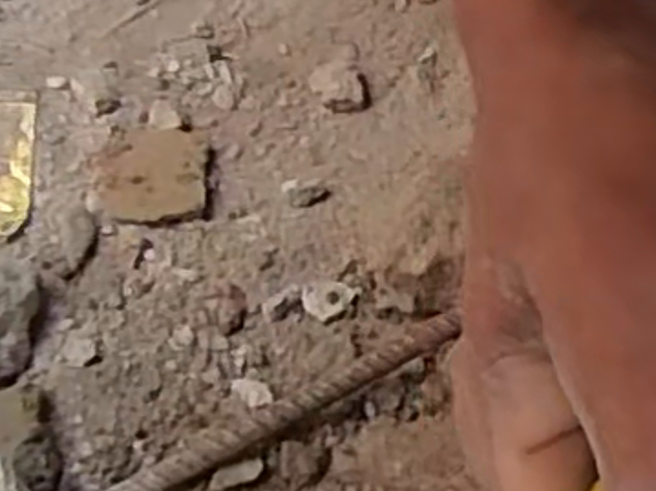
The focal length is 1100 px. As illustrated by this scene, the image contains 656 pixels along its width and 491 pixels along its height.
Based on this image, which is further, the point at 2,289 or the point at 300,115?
the point at 300,115

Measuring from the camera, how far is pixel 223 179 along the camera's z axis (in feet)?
1.253

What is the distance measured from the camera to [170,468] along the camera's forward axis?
30.6 centimetres

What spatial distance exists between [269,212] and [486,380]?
197mm

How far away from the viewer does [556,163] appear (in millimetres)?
179

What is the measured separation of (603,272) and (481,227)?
0.032 meters

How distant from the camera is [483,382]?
0.616ft

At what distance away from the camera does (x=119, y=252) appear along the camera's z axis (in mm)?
363

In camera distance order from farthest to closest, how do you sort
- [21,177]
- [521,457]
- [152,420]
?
[21,177] → [152,420] → [521,457]

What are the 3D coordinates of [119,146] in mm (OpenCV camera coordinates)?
(-72, -34, 383)

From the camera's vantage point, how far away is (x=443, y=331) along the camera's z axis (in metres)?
0.329

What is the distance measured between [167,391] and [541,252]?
18.0 cm

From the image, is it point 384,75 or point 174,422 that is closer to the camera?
point 174,422

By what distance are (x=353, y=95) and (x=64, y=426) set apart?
158mm

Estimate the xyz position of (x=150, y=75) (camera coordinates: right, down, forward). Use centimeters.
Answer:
(-6.5, -6.2, 40.5)

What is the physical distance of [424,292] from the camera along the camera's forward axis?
0.335 m

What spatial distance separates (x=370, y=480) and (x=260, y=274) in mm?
82

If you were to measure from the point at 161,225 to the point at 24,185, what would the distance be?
0.165 feet

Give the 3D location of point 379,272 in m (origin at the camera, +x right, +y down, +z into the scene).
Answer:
(0.016, 0.008, 0.337)

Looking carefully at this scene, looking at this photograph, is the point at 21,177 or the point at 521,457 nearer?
the point at 521,457

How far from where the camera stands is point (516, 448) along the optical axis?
181mm

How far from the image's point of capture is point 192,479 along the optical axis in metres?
0.306

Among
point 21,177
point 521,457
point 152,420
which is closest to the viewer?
point 521,457
